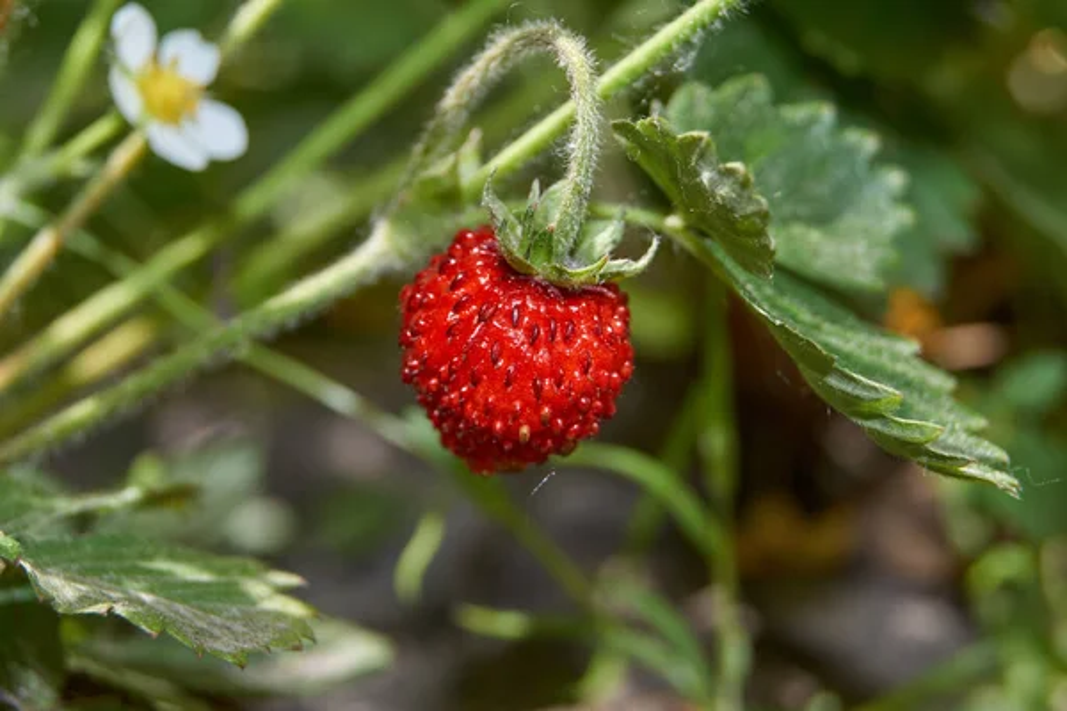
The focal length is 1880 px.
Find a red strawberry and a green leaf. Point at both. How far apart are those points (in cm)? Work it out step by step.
Red strawberry: pixel (511, 356), depth ≈ 10.7 cm
Green leaf: pixel (868, 375), depth ≈ 11.3 cm
Gap in the image plane ≈ 2.1 cm
Depth gap = 11.3 - 10.7 = 0.6 cm
Straight-line distance = √(gap in the image plane² + depth gap²) = √(2.1² + 0.6²) = 2.2 cm
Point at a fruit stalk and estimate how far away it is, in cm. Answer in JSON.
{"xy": [489, 77], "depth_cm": 11.5}
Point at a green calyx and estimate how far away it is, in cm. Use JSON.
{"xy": [557, 246], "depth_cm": 10.7}
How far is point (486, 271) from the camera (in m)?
0.11
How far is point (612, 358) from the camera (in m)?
0.11
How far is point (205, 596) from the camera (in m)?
0.11
